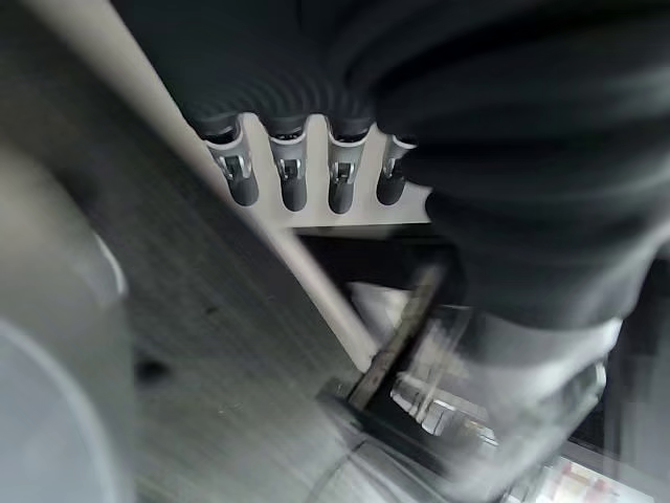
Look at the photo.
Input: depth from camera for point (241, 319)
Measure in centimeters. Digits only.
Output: 76.3
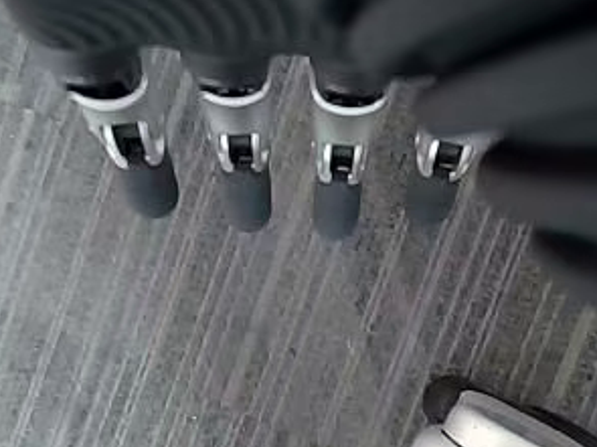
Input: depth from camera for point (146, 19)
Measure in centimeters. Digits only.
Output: 9.2
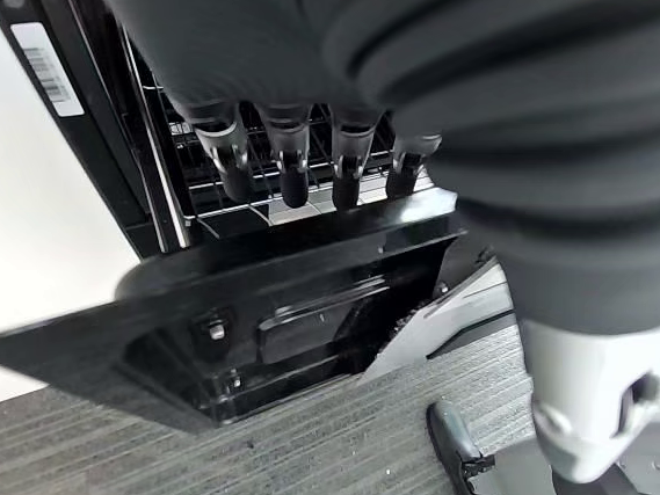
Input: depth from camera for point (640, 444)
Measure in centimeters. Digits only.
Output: 25.9
